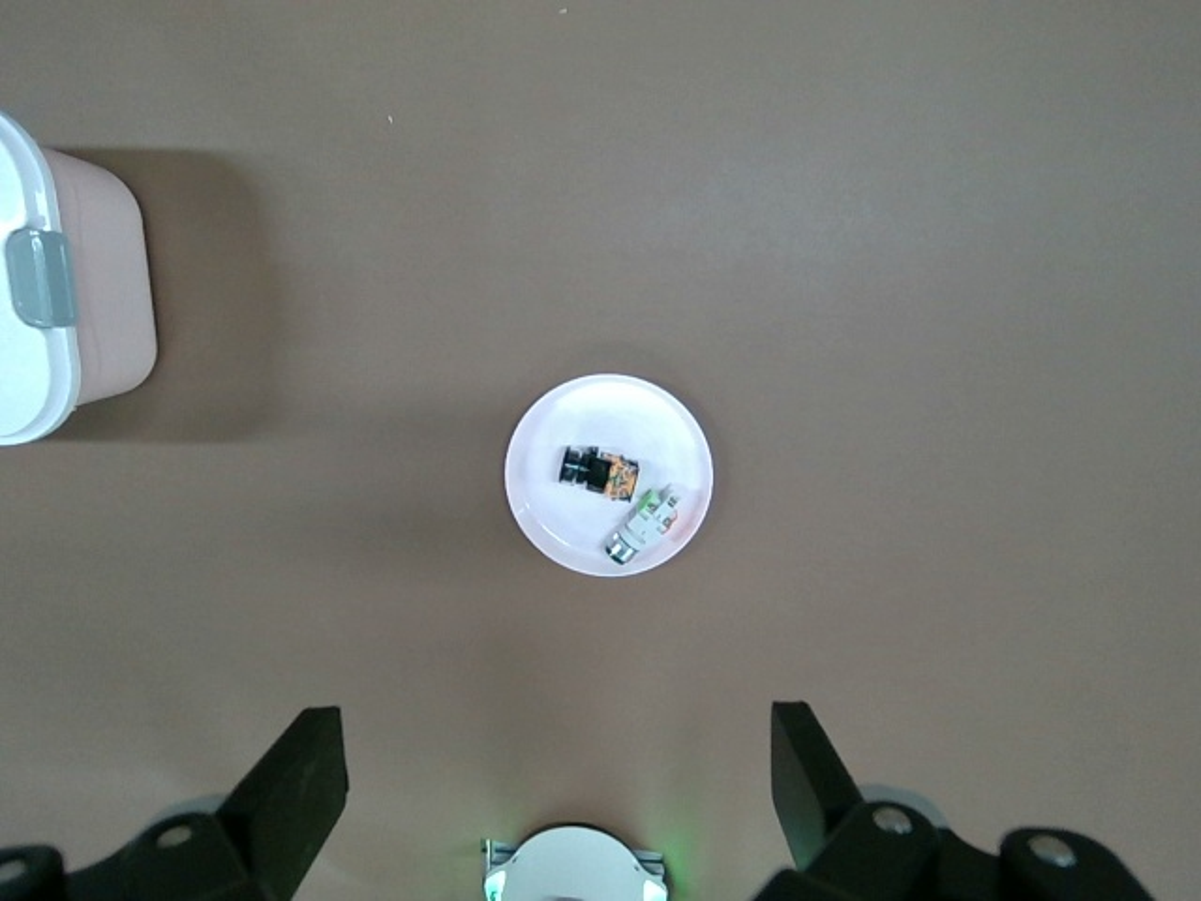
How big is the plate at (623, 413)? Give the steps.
Physical size ≈ 18.4 cm
Edge pixels: (505, 474), (712, 474)
Apparent size = 712 - 505 = 207 px
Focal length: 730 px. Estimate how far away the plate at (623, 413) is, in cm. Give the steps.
Distance from the camera = focal length · physical size / apparent size = 730 · 18.4 / 207 = 64.9 cm
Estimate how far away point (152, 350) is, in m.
0.644
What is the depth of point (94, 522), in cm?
70.0
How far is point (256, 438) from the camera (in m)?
0.673
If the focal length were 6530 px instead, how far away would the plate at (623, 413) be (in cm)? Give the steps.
Distance from the camera = focal length · physical size / apparent size = 6530 · 18.4 / 207 = 580.4 cm
